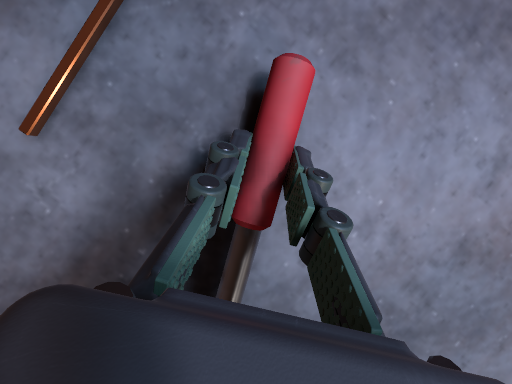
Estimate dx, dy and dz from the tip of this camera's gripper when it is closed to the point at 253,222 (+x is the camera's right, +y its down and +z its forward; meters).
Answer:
(-0.009, 0.033, -0.001)

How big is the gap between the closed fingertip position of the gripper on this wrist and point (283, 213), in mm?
58

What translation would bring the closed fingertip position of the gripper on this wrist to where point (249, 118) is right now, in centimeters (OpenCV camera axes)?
(-1.2, -4.1, 3.7)

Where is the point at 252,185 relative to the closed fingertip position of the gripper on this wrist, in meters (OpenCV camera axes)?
(-0.009, 0.011, -0.002)

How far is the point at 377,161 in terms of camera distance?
8.53 inches

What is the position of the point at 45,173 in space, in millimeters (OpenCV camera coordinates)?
(-155, -14, 202)

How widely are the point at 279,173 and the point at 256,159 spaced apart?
0.017m

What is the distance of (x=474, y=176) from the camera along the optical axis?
223 mm

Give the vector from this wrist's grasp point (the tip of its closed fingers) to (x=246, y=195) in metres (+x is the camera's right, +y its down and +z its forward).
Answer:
(-0.013, 0.017, 0.000)

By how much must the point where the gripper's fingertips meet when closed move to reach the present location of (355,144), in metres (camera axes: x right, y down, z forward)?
(0.071, -0.022, 0.045)

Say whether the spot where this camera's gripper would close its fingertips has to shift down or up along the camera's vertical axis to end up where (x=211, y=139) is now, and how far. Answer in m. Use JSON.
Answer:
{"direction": "up", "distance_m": 0.025}

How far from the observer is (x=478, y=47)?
21.2cm

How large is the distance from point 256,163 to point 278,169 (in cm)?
1.4

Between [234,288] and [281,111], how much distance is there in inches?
4.54

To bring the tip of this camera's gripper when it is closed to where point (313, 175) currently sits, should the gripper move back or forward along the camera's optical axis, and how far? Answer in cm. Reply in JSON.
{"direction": "back", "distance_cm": 2.2}

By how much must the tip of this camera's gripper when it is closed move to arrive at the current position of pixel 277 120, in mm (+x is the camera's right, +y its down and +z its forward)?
(6, -28, -6)

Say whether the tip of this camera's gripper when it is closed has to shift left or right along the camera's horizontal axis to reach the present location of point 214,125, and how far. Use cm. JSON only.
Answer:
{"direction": "left", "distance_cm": 3.8}

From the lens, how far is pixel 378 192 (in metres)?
0.219

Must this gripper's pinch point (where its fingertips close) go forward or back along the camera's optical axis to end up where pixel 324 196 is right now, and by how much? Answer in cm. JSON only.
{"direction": "back", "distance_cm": 2.3}

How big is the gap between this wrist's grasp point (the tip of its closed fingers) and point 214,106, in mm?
71
